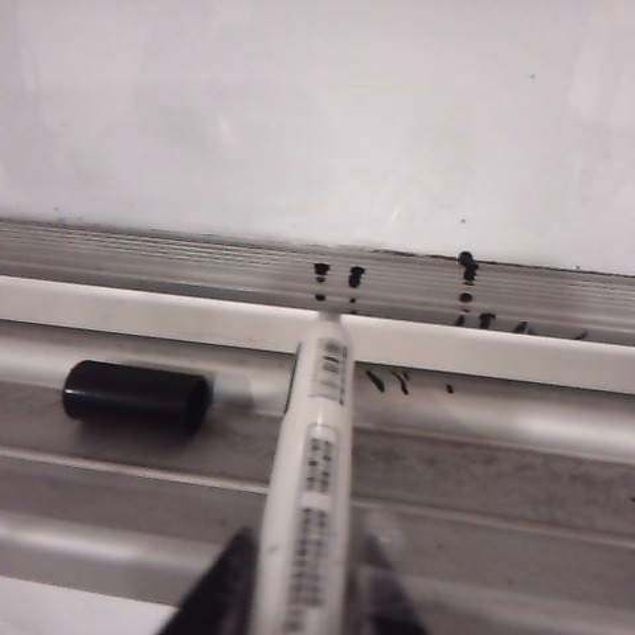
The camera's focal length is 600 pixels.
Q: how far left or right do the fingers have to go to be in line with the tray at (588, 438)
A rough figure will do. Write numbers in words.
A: sixty-five millimetres right
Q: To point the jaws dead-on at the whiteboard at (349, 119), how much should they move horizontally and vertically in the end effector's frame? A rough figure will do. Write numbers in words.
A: eight millimetres right, seventy-one millimetres up
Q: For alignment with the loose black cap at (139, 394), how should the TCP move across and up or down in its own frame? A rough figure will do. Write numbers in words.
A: forty-three millimetres left, nine millimetres up
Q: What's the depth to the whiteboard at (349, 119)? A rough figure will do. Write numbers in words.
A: one hundred thirty-one millimetres
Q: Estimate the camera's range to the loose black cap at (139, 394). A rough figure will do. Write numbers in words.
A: one hundred forty-six millimetres
